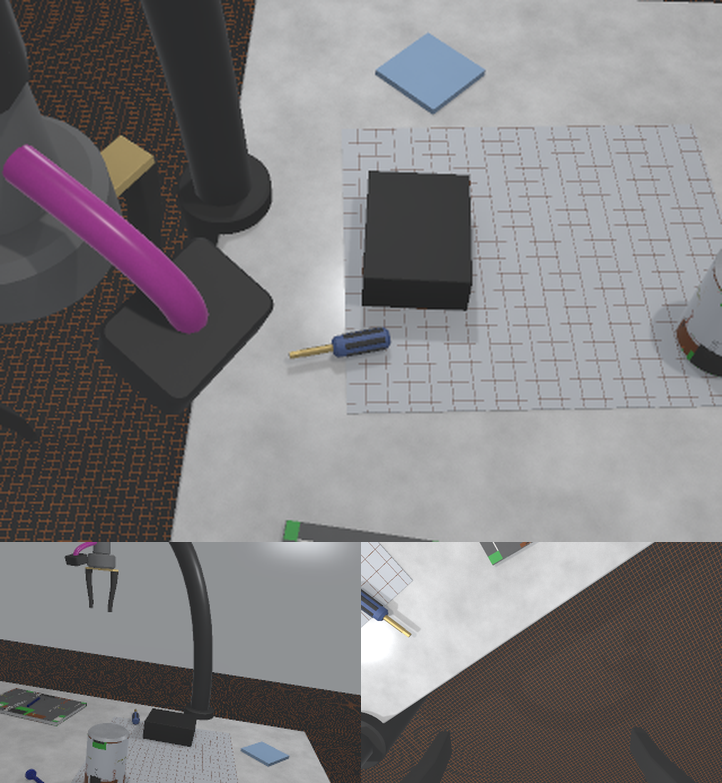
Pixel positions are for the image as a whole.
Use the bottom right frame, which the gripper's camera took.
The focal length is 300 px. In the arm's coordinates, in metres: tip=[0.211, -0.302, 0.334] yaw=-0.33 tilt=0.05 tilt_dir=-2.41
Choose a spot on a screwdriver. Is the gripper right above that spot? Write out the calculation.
Screwdriver: pixel (372, 607)
Where the gripper would land: (538, 616)
Offset right in the picture ≈ -0.203 m
Offset up in the picture ≈ 0.017 m
Picture right, in the arm's axes = (cos(yaw), sin(yaw)) = (cos(-0.33), sin(-0.33)) = (0.946, -0.324)
Picture up, in the arm's axes = (-sin(yaw), cos(yaw)) = (0.324, 0.946)
Move = offset right · picture right + offset up · picture up = -0.203 · (0.946, -0.324) + 0.017 · (0.324, 0.946) = (-0.187, 0.082) m
New position = tip + move = (0.211, -0.302) + (-0.187, 0.082) = (0.024, -0.220) m
Length of the move = √((-0.187)² + 0.082²) = 0.204 m
Lined up (within 0.02 m)? 0.204 ≥ 0.02, so no
